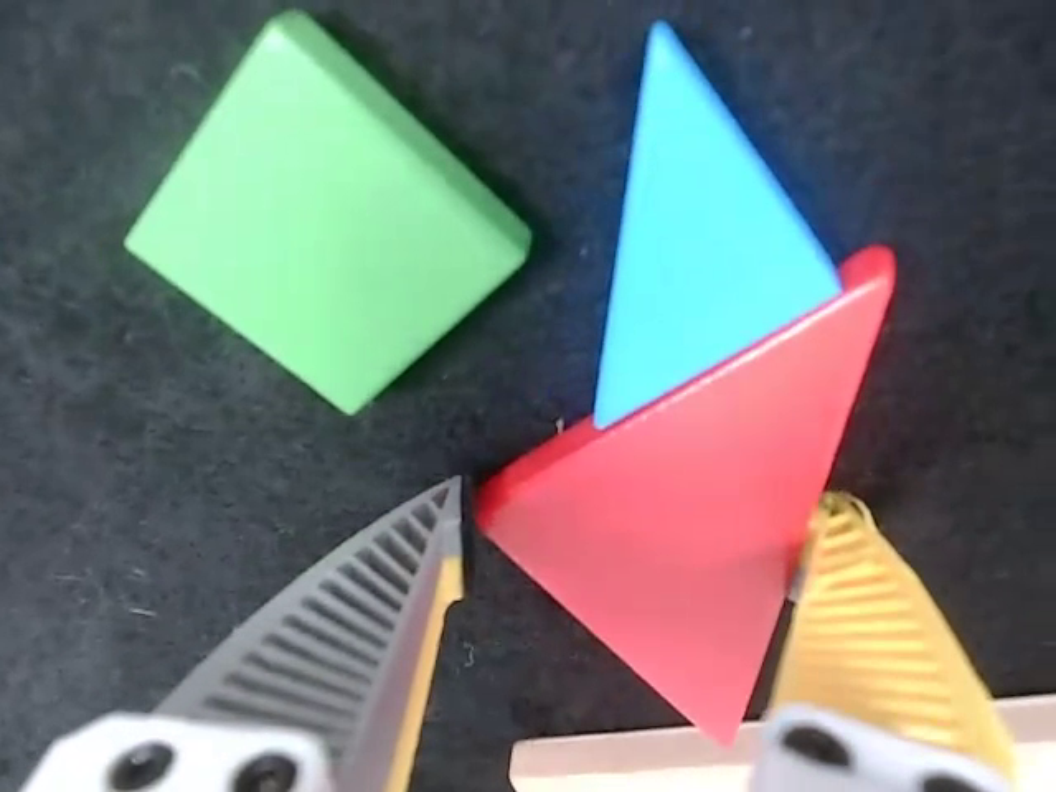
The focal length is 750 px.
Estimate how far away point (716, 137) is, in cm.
7.4
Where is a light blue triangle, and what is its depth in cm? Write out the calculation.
Pixel: (700, 231)
Endpoints: (621, 223), (827, 253)
Apparent size = sqrt((827 - 621)**2 + (253 - 223)**2) = 208 px
Physical size ~ 2.2 cm
Distance = focal length * physical size / apparent size = 750 * 2.2 / 208 = 7.9 cm
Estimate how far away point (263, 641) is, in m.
0.089
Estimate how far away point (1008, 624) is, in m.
0.114
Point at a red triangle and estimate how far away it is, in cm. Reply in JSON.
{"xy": [677, 477], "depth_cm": 10.0}
